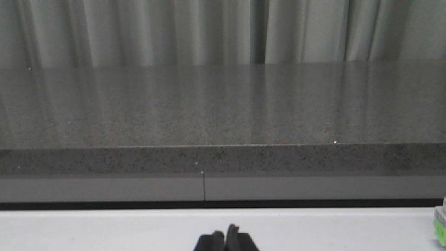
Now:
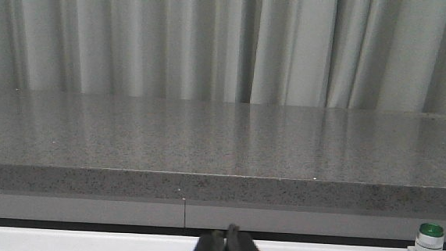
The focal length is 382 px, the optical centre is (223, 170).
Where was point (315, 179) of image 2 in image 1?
[335, 142]
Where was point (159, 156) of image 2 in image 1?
[174, 130]
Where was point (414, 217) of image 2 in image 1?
[442, 175]
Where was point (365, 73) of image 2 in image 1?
[386, 20]
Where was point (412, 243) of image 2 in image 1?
[441, 202]
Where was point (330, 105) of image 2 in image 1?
[350, 59]
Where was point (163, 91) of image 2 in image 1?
[175, 58]
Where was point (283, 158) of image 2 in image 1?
[302, 122]
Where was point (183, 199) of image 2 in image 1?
[202, 172]
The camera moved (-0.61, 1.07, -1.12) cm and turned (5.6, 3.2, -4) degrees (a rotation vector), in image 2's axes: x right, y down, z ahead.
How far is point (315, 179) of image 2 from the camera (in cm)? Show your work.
Match in image 1: (335, 142)
Lens distortion: small
With the camera's turn undone = (335, 142) rotated by (-5.6, -3.2, 4) degrees = (312, 187)
Disparity in y = 187 - 179 = 8 px, too small to triangulate
Estimated depth: about 51.5 cm
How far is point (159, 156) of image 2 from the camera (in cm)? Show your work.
Match in image 1: (174, 130)
Lens distortion: small
With the camera's turn undone = (174, 130) rotated by (-5.6, -3.2, 4) degrees = (154, 163)
Disparity in y = 163 - 156 = 7 px, too small to triangulate
Estimated depth: about 58.0 cm
